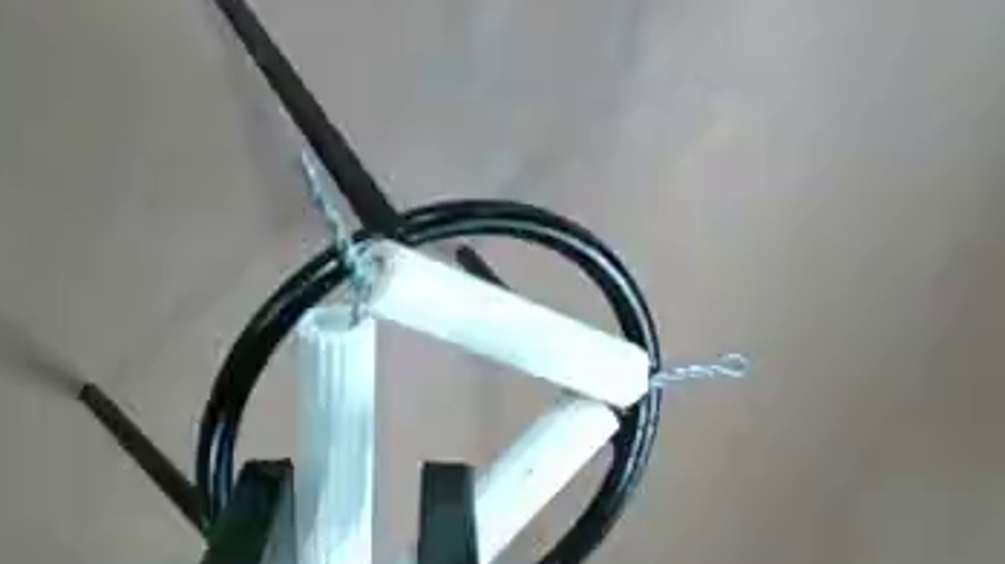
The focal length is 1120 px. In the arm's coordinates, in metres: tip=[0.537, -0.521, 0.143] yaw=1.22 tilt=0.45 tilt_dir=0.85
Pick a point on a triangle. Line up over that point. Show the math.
Triangle: pixel (447, 421)
Where the gripper would land: (363, 524)
Offset right in the image ≈ 0.081 m
Offset up in the image ≈ -0.078 m, after correcting for the viewing angle (in raw pixels, the point is above the landing spot)
Image right, in the arm's axes = (cos(yaw), sin(yaw)) = (cos(1.22), sin(1.22)) = (0.344, 0.939)
Image up, in the arm's axes = (-sin(yaw), cos(yaw)) = (-0.939, 0.344)
Move = offset right × image right + offset up × image up = 0.081 × (0.344, 0.939) + (-0.078) × (-0.939, 0.344) = (0.101, 0.049) m
Goal = tip + move = (0.537, -0.521) + (0.101, 0.049) = (0.638, -0.472) m
Distance to move = √(0.101² + 0.049²) = 0.112 m
Already lined up (within 0.02 m)? 0.112 ≥ 0.02, so no
